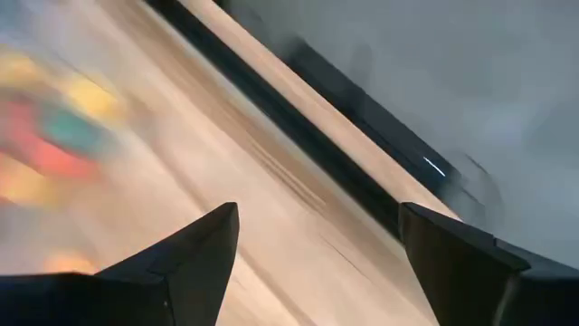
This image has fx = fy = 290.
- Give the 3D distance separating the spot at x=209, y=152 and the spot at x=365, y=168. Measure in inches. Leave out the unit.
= 5.3
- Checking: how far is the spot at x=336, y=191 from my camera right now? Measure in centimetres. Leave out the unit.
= 23.7
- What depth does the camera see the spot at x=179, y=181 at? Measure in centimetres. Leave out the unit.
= 25.9
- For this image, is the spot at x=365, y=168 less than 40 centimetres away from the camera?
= Yep
